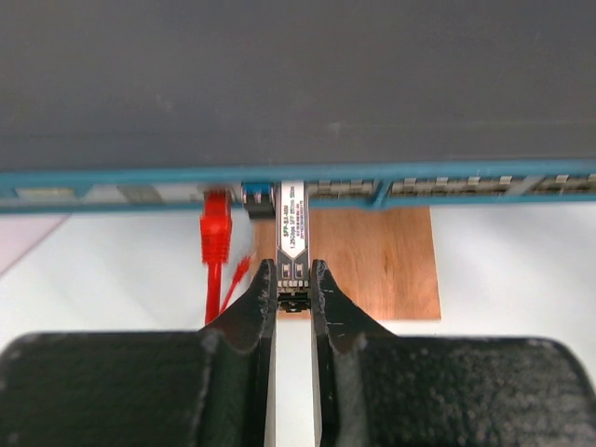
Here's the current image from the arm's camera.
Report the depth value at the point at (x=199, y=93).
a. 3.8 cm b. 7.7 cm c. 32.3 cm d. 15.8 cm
d
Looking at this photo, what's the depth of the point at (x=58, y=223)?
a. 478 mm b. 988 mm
a
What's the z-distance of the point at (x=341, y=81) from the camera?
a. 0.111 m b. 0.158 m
b
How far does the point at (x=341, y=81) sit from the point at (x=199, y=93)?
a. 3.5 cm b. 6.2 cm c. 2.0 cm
b
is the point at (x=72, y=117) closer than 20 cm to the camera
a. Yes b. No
a
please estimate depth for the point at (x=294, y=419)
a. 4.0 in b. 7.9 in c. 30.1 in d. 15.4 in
d
